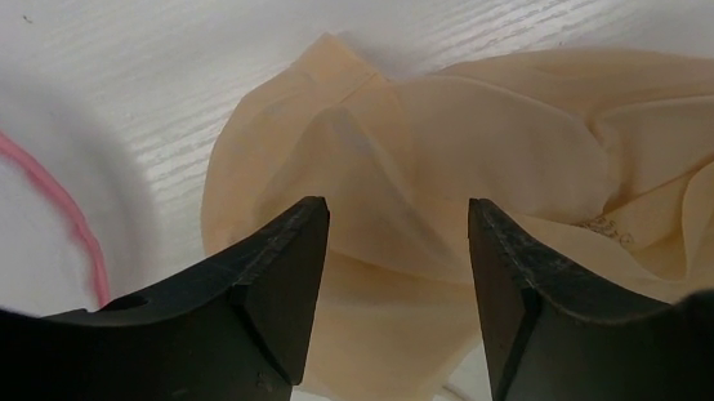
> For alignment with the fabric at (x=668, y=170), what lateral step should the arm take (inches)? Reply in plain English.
Measured sideways from the fingers, the position of the fabric is 4.0 inches to the right.
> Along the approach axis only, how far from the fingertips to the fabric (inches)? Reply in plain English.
In the gripper's forward direction, the gap from the tips to the fabric measures 1.2 inches.
